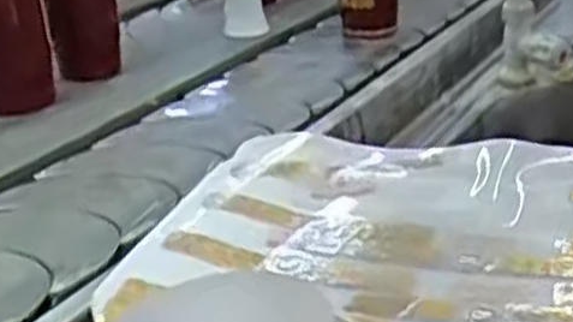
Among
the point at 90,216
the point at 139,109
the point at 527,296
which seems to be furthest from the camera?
the point at 139,109

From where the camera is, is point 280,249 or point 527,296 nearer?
point 527,296

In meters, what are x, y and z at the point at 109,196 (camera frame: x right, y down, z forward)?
(-0.159, 0.033, 0.842)

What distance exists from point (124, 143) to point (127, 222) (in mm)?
183

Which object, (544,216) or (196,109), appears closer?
(544,216)

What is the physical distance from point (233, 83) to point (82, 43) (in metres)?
0.211

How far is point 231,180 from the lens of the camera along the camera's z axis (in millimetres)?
798

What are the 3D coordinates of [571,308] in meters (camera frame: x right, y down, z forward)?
(0.191, 0.099, 0.589)

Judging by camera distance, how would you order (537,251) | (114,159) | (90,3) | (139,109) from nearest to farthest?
1. (537,251)
2. (114,159)
3. (139,109)
4. (90,3)

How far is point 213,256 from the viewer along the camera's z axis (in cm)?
69.2

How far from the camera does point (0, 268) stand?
0.722 metres

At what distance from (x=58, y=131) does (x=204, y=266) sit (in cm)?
36.1

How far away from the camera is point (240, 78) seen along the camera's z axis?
44.54 inches

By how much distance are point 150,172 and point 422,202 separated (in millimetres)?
281

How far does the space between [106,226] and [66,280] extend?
0.097 m

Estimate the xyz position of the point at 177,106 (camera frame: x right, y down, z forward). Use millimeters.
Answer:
(-120, -60, 1030)

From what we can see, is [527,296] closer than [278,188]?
Yes

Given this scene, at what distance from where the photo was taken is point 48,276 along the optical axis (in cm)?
70.1

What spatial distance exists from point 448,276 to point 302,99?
1.428 feet

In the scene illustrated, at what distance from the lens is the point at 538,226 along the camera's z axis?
705 mm

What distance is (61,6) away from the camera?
1170 mm

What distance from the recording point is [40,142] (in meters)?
0.939

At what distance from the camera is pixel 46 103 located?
1097 mm
